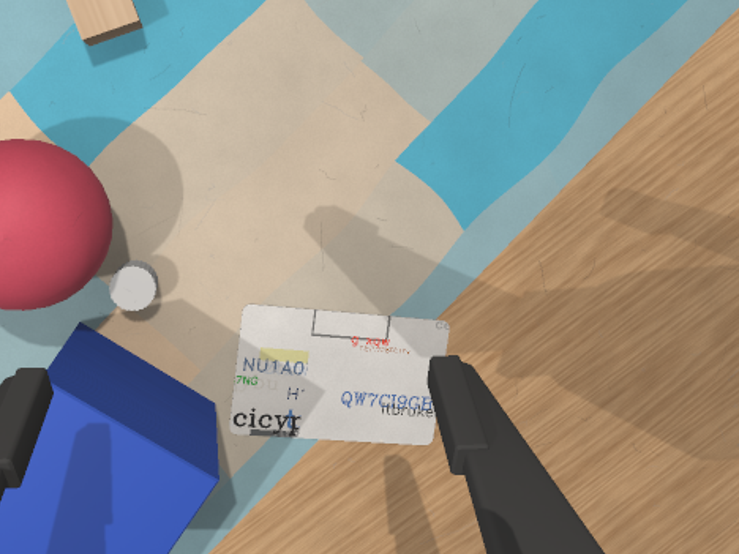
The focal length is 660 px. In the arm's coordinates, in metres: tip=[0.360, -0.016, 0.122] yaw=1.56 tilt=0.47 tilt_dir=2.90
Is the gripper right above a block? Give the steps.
Block: pixel (103, 480)
Going straight down, the gripper lands at: (222, 269)
Offset right in the image ≈ -0.039 m
Offset up in the image ≈ -0.050 m
Image right, in the arm's axes = (cos(yaw), sin(yaw)) = (cos(1.56), sin(1.56)) = (0.011, 1.000)
Image up, in the arm's axes = (-sin(yaw), cos(yaw)) = (-1.000, 0.011)
Move = offset right · image right + offset up · image up = -0.039 · (0.011, 1.000) + (-0.050) · (-1.000, 0.011) = (0.050, -0.040) m
Goal = tip + move = (0.360, -0.016) + (0.050, -0.040) = (0.410, -0.056) m
Distance to move = √(0.050² + (-0.040)²) = 0.064 m
Lined up (within 0.02 m)? 0.064 ≥ 0.02, so no
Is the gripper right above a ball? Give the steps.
Ball: pixel (19, 224)
Going straight down, the gripper lands at: (222, 269)
Offset right in the image ≈ -0.059 m
Offset up in the image ≈ 0.027 m
Image right, in the arm's axes = (cos(yaw), sin(yaw)) = (cos(1.56), sin(1.56)) = (0.011, 1.000)
Image up, in the arm's axes = (-sin(yaw), cos(yaw)) = (-1.000, 0.011)
Move = offset right · image right + offset up · image up = -0.059 · (0.011, 1.000) + 0.027 · (-1.000, 0.011) = (-0.028, -0.059) m
Goal = tip + move = (0.360, -0.016) + (-0.028, -0.059) = (0.332, -0.075) m
Distance to move = √((-0.028)² + (-0.059)²) = 0.065 m
Lined up (within 0.02 m)? 0.065 ≥ 0.02, so no
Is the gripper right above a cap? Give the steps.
Cap: pixel (133, 286)
Going straight down, the gripper lands at: (222, 269)
Offset right in the image ≈ -0.033 m
Offset up in the image ≈ -0.001 m
Image right, in the arm's axes = (cos(yaw), sin(yaw)) = (cos(1.56), sin(1.56)) = (0.011, 1.000)
Image up, in the arm's axes = (-sin(yaw), cos(yaw)) = (-1.000, 0.011)
Move = offset right · image right + offset up · image up = -0.033 · (0.011, 1.000) + (-0.001) · (-1.000, 0.011) = (0.001, -0.033) m
Goal = tip + move = (0.360, -0.016) + (0.001, -0.033) = (0.361, -0.049) m
Distance to move = √(0.001² + (-0.033)²) = 0.033 m
Lined up (within 0.02 m)? 0.033 ≥ 0.02, so no
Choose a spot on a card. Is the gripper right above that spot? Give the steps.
Card: pixel (335, 376)
Going straight down, the gripper lands at: (222, 269)
Offset right in the image ≈ 0.045 m
Offset up in the image ≈ -0.047 m
Image right, in the arm's axes = (cos(yaw), sin(yaw)) = (cos(1.56), sin(1.56)) = (0.011, 1.000)
Image up, in the arm's axes = (-sin(yaw), cos(yaw)) = (-1.000, 0.011)
Move = offset right · image right + offset up · image up = 0.045 · (0.011, 1.000) + (-0.047) · (-1.000, 0.011) = (0.047, 0.044) m
Goal = tip + move = (0.360, -0.016) + (0.047, 0.044) = (0.407, 0.028) m
Distance to move = √(0.047² + 0.044²) = 0.064 m
Lined up (within 0.02 m)? 0.064 ≥ 0.02, so no
